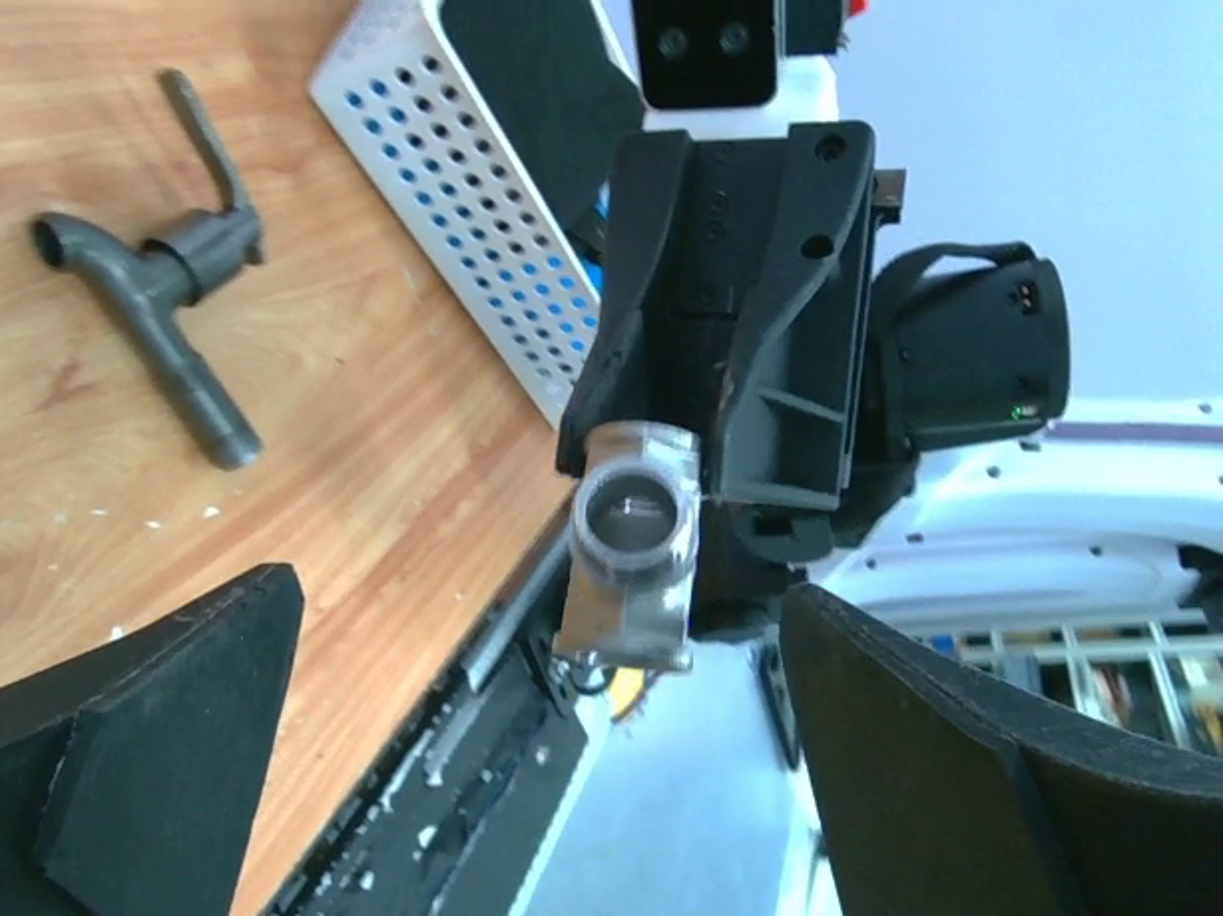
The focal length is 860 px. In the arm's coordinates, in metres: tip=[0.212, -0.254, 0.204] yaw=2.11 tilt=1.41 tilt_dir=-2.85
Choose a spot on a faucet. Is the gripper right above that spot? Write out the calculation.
Faucet: at (154, 279)
Where the gripper would land: (537, 593)
Gap right in the picture ≈ 0.012 m, after correcting for the viewing angle (in raw pixels, the point is left of the landing spot)
Gap up in the picture ≈ 0.139 m
Picture right, in the arm's axes = (cos(yaw), sin(yaw)) = (cos(2.11), sin(2.11)) = (-0.513, 0.858)
Picture up, in the arm's axes = (-sin(yaw), cos(yaw)) = (-0.858, -0.513)
Move = gap right · picture right + gap up · picture up = 0.012 · (-0.513, 0.858) + 0.139 · (-0.858, -0.513) = (-0.125, -0.061) m
Target = tip + move = (0.212, -0.254) + (-0.125, -0.061) = (0.087, -0.315) m
Length of the move = √((-0.125)² + (-0.061)²) = 0.139 m
Lined up (within 0.02 m)? 0.139 ≥ 0.02, so no
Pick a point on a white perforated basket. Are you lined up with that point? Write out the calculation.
White perforated basket: at (393, 90)
Where the gripper would land: (537, 593)
Gap right in the picture ≈ 0.086 m, after correcting for the viewing angle (in raw pixels, the point is left of the landing spot)
Gap up in the picture ≈ 0.283 m
Picture right, in the arm's axes = (cos(yaw), sin(yaw)) = (cos(2.11), sin(2.11)) = (-0.513, 0.858)
Picture up, in the arm's axes = (-sin(yaw), cos(yaw)) = (-0.858, -0.513)
Move = gap right · picture right + gap up · picture up = 0.086 · (-0.513, 0.858) + 0.283 · (-0.858, -0.513) = (-0.287, -0.071) m
Target = tip + move = (0.212, -0.254) + (-0.287, -0.071) = (-0.075, -0.325) m
Length of the move = √((-0.287)² + (-0.071)²) = 0.296 m
Lined up (within 0.02 m)? 0.296 ≥ 0.02, so no
